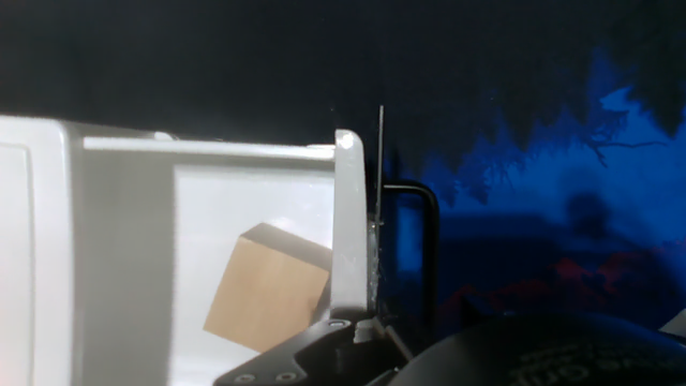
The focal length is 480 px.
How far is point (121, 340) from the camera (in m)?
0.282
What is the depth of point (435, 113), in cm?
37.5
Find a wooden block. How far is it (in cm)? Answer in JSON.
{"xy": [277, 272], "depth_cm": 23.5}
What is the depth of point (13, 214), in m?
0.193
